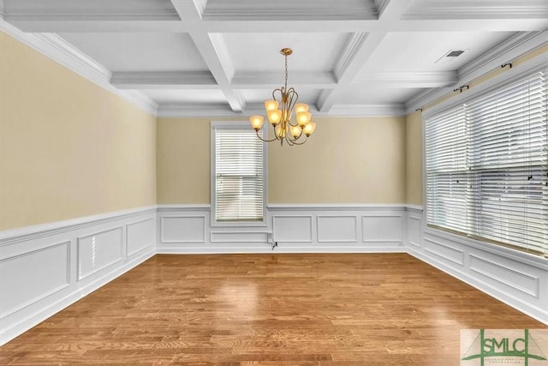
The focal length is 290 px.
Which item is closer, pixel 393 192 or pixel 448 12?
pixel 448 12

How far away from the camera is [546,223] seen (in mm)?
2643

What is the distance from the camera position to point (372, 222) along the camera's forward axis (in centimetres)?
536

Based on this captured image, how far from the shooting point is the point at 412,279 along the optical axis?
383 centimetres

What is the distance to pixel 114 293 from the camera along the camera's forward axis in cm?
337

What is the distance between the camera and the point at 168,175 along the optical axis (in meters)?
5.30

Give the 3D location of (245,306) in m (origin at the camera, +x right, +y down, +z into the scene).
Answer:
(-0.29, 1.26, 2.98)

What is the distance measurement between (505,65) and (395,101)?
2.11 m

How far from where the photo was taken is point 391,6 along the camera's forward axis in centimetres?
216

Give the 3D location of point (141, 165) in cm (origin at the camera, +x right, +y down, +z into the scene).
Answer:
(-215, -28, 472)

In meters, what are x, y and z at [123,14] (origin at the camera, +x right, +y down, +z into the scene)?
(-1.19, -1.33, 2.30)

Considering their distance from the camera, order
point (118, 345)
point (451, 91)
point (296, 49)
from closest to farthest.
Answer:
point (118, 345)
point (296, 49)
point (451, 91)

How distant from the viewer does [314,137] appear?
17.6 feet

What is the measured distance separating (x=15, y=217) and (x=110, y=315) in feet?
3.97

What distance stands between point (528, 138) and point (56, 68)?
15.4 feet

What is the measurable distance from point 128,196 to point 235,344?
294 centimetres

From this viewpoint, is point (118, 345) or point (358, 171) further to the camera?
point (358, 171)

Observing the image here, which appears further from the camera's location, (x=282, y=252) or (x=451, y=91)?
(x=282, y=252)

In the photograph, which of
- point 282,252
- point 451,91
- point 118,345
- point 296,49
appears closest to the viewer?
point 118,345

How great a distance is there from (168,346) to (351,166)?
4.14 meters

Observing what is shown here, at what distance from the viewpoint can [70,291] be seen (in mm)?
3074

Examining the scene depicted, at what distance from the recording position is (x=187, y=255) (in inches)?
201

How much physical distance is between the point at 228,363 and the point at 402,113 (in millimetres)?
4950
